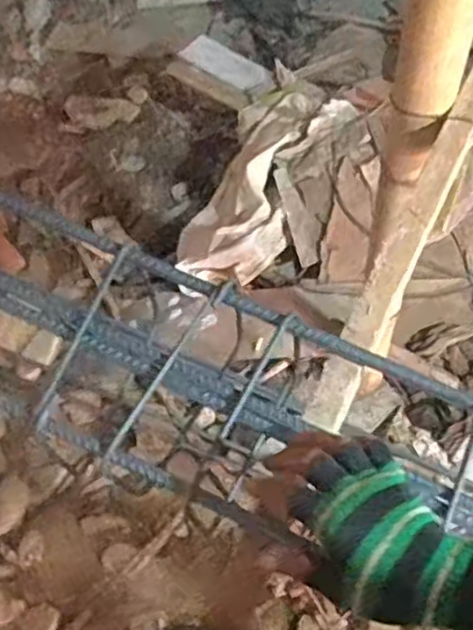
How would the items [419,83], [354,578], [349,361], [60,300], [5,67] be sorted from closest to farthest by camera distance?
1. [354,578]
2. [349,361]
3. [419,83]
4. [60,300]
5. [5,67]

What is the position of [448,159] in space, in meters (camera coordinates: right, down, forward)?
(0.222, -0.161, 0.727)

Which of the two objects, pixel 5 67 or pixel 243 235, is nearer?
pixel 243 235

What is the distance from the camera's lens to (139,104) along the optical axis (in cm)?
204.8

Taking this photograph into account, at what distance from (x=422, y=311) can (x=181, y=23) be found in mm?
1258

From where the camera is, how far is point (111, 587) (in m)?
1.404

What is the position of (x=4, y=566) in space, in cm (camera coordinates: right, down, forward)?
(-48.2, 53.0, 148.8)

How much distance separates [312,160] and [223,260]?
0.976 feet

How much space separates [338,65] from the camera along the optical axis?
1916 mm

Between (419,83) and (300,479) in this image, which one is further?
(419,83)

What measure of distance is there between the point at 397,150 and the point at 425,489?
1.451 ft

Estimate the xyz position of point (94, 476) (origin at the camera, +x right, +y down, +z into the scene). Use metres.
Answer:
(-0.307, 0.357, 1.546)

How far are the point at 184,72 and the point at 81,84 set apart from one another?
423mm

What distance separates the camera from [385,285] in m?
0.676

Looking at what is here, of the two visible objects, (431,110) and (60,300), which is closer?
(431,110)

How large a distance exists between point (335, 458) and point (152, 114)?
1678mm

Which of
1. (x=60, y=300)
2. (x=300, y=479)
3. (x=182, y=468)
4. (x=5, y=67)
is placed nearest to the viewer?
(x=300, y=479)

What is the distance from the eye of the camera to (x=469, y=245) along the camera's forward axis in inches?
59.42

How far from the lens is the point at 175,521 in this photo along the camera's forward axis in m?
1.447

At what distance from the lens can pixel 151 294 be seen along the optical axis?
171.8cm

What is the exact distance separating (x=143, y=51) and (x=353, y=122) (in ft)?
2.875

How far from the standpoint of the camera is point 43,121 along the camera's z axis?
79.94 inches

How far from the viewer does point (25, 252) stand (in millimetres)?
1851
